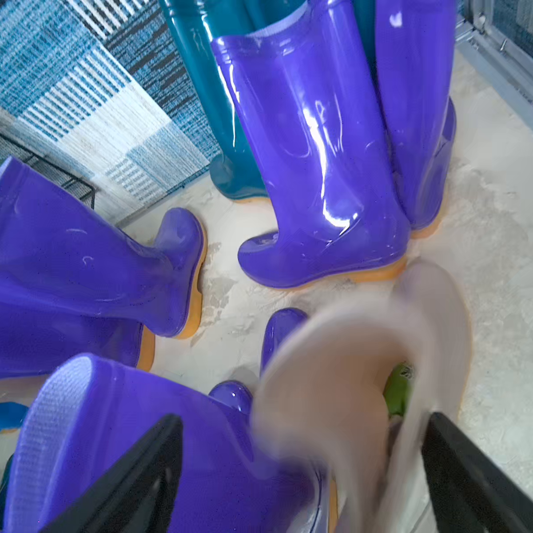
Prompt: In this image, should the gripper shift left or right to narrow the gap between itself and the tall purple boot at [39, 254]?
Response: Left.

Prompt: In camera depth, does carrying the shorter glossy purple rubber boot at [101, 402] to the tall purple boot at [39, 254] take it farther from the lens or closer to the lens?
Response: Farther.

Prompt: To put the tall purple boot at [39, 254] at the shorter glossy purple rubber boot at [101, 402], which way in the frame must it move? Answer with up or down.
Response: Down.

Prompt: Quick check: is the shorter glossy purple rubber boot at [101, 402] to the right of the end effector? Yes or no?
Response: No.

